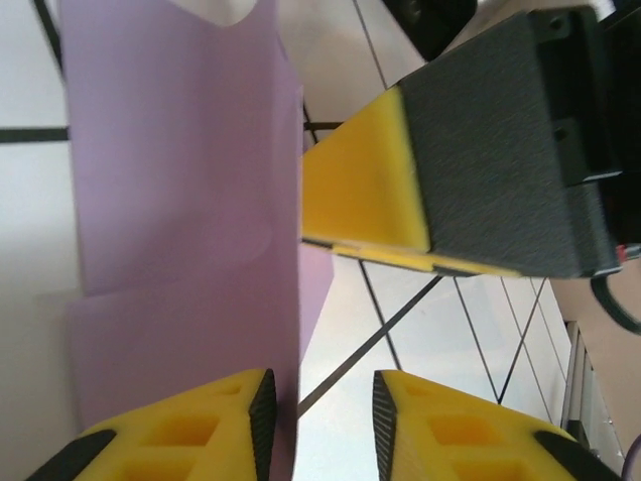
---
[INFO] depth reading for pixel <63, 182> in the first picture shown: 9.6cm
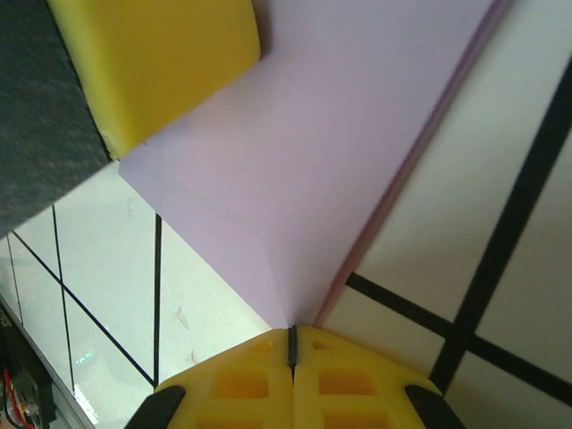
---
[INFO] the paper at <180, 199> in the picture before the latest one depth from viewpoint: 12.0cm
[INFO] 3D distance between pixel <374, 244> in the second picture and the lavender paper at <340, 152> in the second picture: 2.1cm
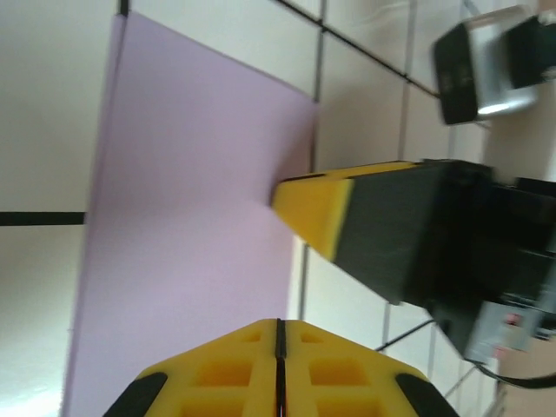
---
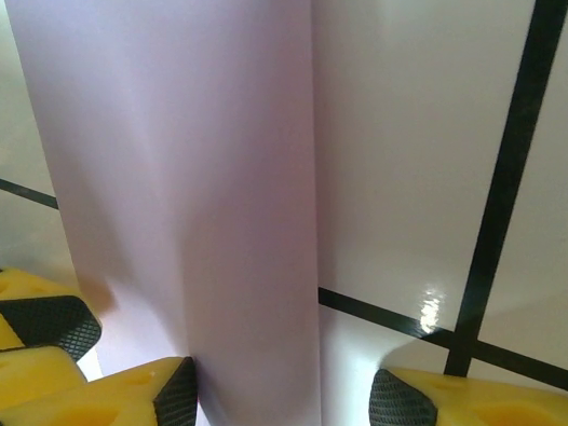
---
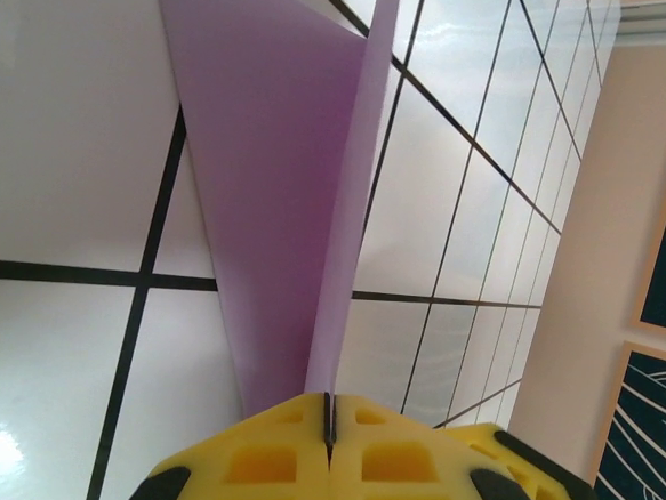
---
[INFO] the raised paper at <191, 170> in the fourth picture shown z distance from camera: 7.9cm
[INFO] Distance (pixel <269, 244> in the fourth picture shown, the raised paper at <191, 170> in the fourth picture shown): 2.0cm
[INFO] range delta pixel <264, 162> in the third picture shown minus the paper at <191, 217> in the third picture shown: 2.4cm
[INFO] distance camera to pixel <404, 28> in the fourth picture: 5.5cm
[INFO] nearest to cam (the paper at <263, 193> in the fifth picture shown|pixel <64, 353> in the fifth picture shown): pixel <64, 353> in the fifth picture shown
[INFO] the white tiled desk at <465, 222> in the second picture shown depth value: 6.3cm
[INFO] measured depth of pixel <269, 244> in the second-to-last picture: 7.6cm
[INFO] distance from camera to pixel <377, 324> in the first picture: 18.3cm
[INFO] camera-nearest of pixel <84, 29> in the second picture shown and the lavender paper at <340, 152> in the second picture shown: pixel <84, 29> in the second picture shown
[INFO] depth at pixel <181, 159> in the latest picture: 11.7cm
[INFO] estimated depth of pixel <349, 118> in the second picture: 7.3cm
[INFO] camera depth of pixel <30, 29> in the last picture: 8.4cm
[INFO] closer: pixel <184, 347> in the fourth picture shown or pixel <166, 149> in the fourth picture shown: pixel <166, 149> in the fourth picture shown
